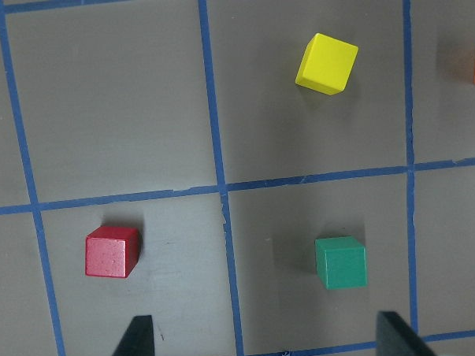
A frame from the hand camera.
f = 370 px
(1) Split the photo with one vertical cut so the green block at (340,256) and the red block at (113,247) land in different parts: is the red block at (113,247) in the left or right part?
[1] right
[2] left
Solution: [2] left
(2) From the camera's view, which side of the red block at (113,247) should you push, left or right, to slide it toward the green block at (340,256)?
[1] left
[2] right
Solution: [1] left
